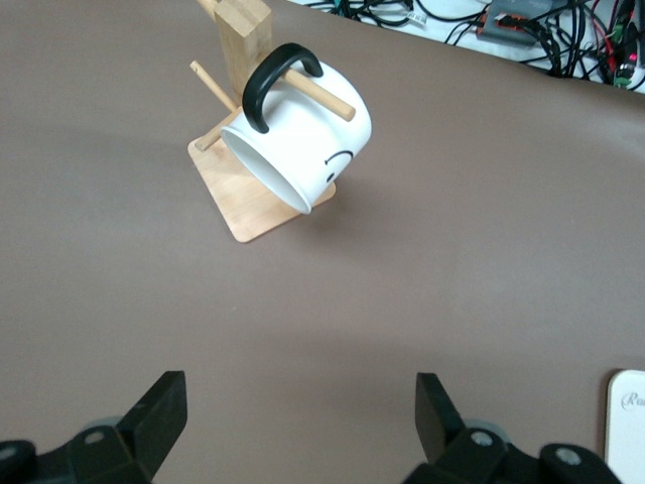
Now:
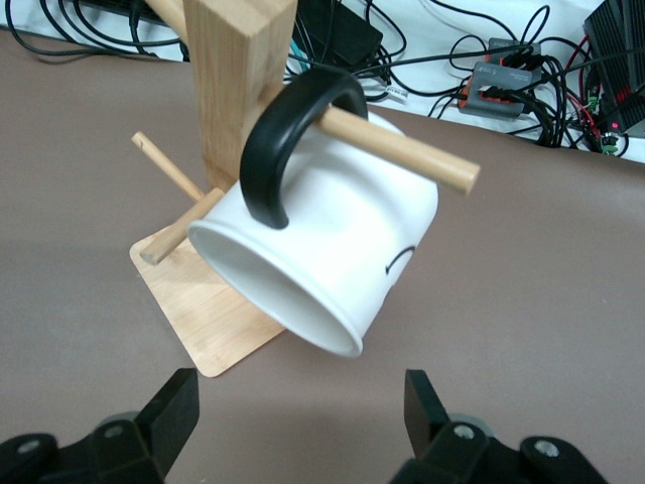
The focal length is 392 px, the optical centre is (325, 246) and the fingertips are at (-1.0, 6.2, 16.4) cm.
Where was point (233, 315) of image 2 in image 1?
[260, 199]
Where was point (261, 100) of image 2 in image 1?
[257, 60]
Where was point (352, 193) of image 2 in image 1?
[308, 115]
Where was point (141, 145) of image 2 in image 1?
[196, 70]
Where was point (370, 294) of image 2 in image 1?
[316, 177]
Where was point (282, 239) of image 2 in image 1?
[265, 140]
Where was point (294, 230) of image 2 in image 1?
[272, 135]
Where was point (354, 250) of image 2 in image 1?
[305, 149]
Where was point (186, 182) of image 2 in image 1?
[226, 98]
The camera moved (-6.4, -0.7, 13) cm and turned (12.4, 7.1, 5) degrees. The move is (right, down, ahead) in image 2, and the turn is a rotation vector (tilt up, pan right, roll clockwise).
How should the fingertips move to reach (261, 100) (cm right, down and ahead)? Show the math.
In image 1: (257, 60)
Lens distortion: small
Corrected for the turn = (257, 60) rotated by (-12.4, -7.1, -5) degrees = (201, 160)
Disparity in x = 201 − 261 = -60 px
Pixels from centre = 201 − 325 = -124 px
Depth = (focal length × move right − pixels from centre × move ahead) ÷ disparity = (392 × (-6.4) − (-124) × 13) ÷ (-60) = (-2508.8 − (-1612)) ÷ (-60) = -896.8 ÷ (-60) = 14.9 cm
Right of the camera = (x − centre x) × depth ÷ focal length = (261 − 325) × 14.9 ÷ 392 = -2.4 cm
Down from the camera = (y − centre y) × depth ÷ focal length = (100 − 246) × 14.9 ÷ 392 = -5.5 cm
From the fingertips = (right, down, depth) − fingertips = (-2.4, -5.5, 14.9) − (-1.0, 6.2, 16.4) = (-1.4, -11.7, -1.5) cm
Between the fingers? no
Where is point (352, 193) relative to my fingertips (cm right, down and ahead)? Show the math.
In image 1: (308, 115)
Lens distortion: small
Corrected for the turn = (308, 115) rotated by (-12.4, -7.1, -5) degrees = (253, 207)
Disparity in x = 253 − 352 = -99 px
Pixels from centre = 253 − 325 = -72 px
Depth = (focal length × move right − pixels from centre × move ahead) ÷ disparity = (392 × (-6.4) − (-72) × 13) ÷ (-99) = (-2508.8 − (-936)) ÷ (-99) = -1572.8 ÷ (-99) = 15.9 cm
Right of the camera = (x − centre x) × depth ÷ focal length = (352 − 325) × 15.9 ÷ 392 = 1.1 cm
Down from the camera = (y − centre y) × depth ÷ focal length = (193 − 246) × 15.9 ÷ 392 = -2.1 cm
From the fingertips = (right, down, depth) − fingertips = (1.1, -2.1, 15.9) − (-1.0, 6.2, 16.4) = (2.1, -8.3, -0.5) cm
Between the fingers? no
